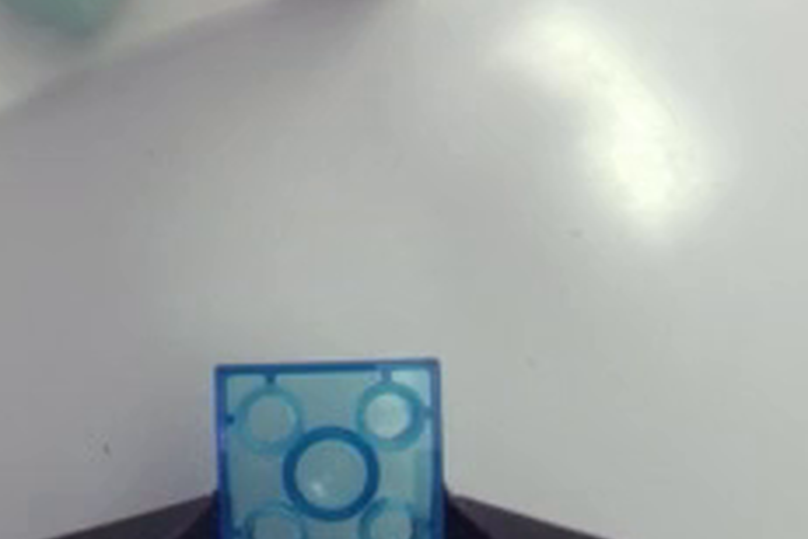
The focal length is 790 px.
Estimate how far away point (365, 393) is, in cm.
10.6
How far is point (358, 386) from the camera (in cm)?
10.6
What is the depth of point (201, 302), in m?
0.160
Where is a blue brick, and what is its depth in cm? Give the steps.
Position in the image: (334, 474)
Edges: (219, 476), (439, 468)
Apparent span = sqrt((439 - 219)**2 + (476 - 468)**2) = 220 px
Physical span ~ 3.0 cm
Distance = focal length * physical span / apparent span = 790 * 3.0 / 220 = 10.8 cm
